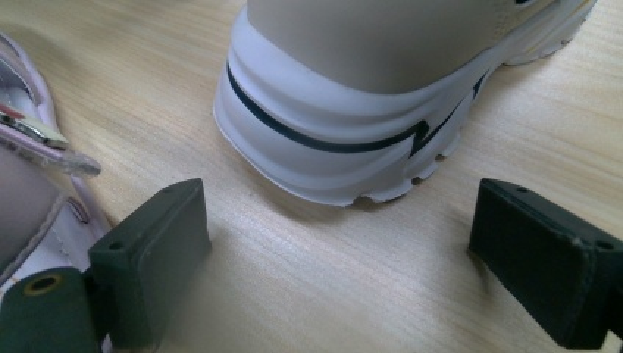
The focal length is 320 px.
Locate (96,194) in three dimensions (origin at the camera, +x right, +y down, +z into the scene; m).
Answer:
(-0.074, 0.006, 0.109)

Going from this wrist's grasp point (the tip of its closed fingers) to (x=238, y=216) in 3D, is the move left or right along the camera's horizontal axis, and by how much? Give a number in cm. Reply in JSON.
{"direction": "left", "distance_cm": 3.3}

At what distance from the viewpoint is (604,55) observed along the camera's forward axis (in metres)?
0.137

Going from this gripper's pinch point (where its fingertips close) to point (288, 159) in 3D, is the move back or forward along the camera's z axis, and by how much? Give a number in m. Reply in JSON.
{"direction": "back", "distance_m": 0.023}

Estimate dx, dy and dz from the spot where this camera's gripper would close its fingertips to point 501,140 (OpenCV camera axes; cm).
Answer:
(6.2, -2.2, 0.5)

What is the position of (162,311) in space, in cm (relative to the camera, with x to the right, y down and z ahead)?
(-3.1, 2.8, 6.6)

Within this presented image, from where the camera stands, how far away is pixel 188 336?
0.295ft

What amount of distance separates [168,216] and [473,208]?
0.305ft

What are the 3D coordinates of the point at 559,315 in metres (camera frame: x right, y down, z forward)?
(0.050, 0.028, 0.063)

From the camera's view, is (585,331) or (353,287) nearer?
(585,331)

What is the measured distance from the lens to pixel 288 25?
7.1 centimetres

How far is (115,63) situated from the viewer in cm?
13.8

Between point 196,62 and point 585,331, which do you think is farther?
point 196,62

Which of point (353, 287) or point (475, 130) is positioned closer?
point (353, 287)

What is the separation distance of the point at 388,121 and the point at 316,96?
20 mm

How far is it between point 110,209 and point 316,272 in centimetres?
7.1

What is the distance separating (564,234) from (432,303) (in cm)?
4.2

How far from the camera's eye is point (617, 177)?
4.33 inches

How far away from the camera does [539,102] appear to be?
126mm

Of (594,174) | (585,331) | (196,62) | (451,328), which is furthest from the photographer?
(196,62)

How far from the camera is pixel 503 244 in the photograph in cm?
7.7

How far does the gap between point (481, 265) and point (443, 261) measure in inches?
0.46

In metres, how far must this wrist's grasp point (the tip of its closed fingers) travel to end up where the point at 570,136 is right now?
0.092

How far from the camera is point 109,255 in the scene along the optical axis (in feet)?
0.186

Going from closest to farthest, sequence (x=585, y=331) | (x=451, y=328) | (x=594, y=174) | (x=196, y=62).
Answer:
(x=585, y=331), (x=451, y=328), (x=594, y=174), (x=196, y=62)

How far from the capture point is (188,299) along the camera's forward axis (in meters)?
0.094
